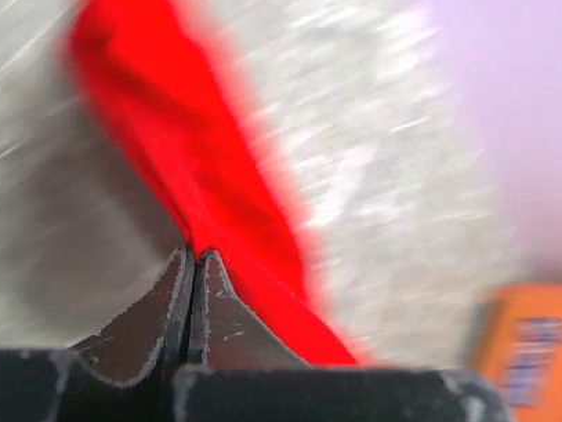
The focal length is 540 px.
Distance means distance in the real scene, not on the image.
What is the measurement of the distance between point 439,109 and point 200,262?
58.2 cm

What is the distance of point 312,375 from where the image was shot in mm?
34

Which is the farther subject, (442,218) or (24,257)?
(442,218)

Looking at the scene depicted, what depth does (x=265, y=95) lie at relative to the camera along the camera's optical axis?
448 millimetres

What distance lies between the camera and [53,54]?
313mm

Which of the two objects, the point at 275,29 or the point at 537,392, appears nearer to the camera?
the point at 275,29

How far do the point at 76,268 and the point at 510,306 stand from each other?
60.2cm

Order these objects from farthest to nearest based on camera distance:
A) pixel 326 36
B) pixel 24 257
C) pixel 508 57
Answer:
pixel 508 57 → pixel 326 36 → pixel 24 257

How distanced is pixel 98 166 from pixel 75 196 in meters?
0.026

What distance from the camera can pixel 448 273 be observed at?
69.4cm

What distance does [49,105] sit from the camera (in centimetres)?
31.2

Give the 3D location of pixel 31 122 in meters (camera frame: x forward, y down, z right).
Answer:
(0.305, -0.053, -0.148)

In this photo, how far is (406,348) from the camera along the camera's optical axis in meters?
0.632

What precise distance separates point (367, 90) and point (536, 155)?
259 millimetres

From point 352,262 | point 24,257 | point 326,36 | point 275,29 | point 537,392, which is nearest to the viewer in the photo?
point 24,257

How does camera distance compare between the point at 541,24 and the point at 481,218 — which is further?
the point at 481,218

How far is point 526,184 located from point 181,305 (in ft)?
2.310

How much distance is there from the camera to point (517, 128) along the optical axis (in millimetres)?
665

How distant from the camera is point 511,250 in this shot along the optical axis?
832mm

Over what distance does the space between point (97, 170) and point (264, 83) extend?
0.169m

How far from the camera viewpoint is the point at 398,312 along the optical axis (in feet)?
2.019

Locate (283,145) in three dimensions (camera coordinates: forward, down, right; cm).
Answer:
(46.7, -5.6, 0.2)

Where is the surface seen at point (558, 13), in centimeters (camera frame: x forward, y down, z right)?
(54.2, -19.1, 26.5)
